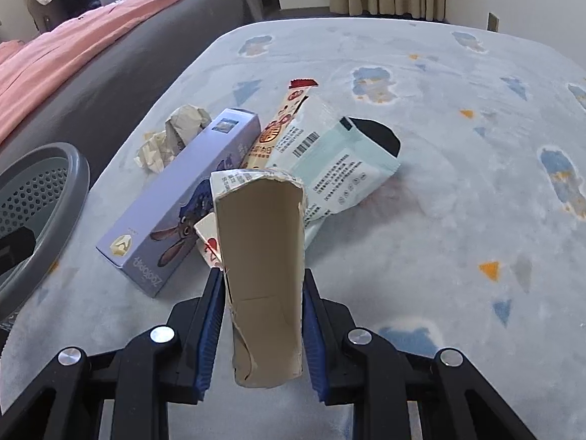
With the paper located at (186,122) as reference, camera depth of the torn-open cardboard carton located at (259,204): closer.
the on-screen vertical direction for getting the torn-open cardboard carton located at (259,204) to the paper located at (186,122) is up
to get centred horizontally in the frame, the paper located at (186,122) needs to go right.
